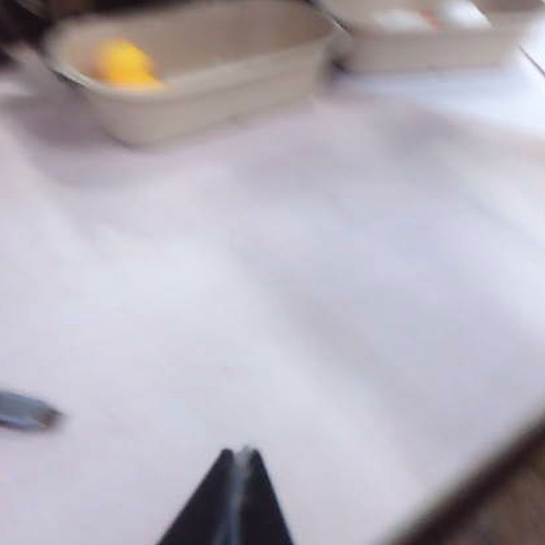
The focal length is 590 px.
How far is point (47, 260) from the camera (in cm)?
28.9
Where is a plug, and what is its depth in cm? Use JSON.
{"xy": [1, 409], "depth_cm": 21.9}
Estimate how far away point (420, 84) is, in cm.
45.9
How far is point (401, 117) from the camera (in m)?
0.418
